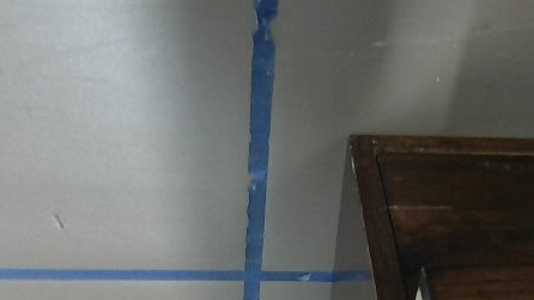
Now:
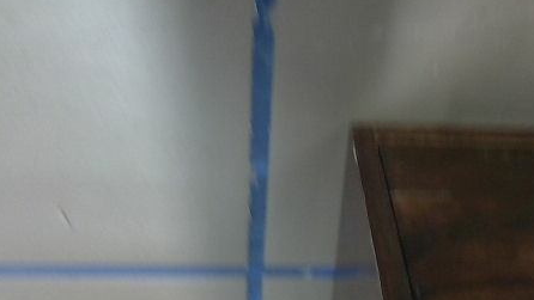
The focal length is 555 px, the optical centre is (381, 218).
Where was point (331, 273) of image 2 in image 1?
[329, 277]
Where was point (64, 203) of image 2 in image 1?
[61, 209]
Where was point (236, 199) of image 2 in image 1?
[234, 205]
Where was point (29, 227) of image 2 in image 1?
[26, 232]
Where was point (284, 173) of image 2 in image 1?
[283, 181]
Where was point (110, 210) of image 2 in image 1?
[108, 216]
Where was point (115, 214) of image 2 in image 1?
[113, 220]
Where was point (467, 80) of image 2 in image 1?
[467, 91]
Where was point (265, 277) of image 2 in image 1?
[262, 282]
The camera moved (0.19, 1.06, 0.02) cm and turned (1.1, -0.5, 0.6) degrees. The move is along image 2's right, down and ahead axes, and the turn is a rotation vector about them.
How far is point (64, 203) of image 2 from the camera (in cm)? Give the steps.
Match in image 1: (61, 209)
Lens distortion: small
Without the rotation = (61, 209) rotated by (-1.1, 0.5, -0.6) degrees = (67, 223)
Shift in y = 223 - 203 = 20 px
Pixels from centre = 223 - 218 = 5 px
Depth = (focal length × move down - pixels from centre × move ahead) / shift = (555 × 1.06 - 5 × 0.02) / 20 = (588.3 - 0.1) / 20 = 588.2 / 20 = 29.4 cm
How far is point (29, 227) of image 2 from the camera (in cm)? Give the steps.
Match in image 1: (26, 232)
Lens distortion: small
Without the rotation = (26, 232) rotated by (-1.1, 0.5, -0.6) degrees = (33, 246)
Shift in y = 246 - 227 = 19 px
Pixels from centre = 246 - 218 = 28 px
Depth = (focal length × move down - pixels from centre × move ahead) / shift = (555 × 1.06 - 28 × 0.02) / 19 = (588.3 - 0.56) / 19 = 587.74 / 19 = 30.9 cm
